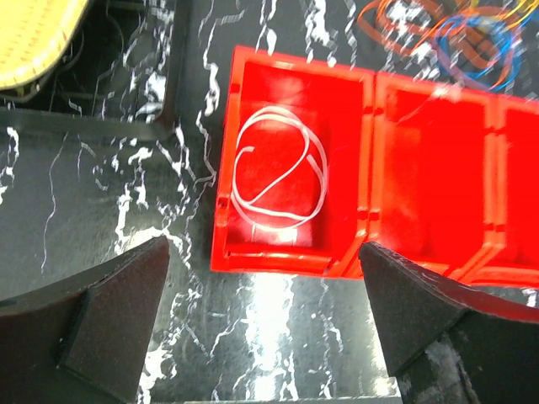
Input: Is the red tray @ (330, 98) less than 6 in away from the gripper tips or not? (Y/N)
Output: N
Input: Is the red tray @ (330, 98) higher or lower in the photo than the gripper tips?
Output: higher
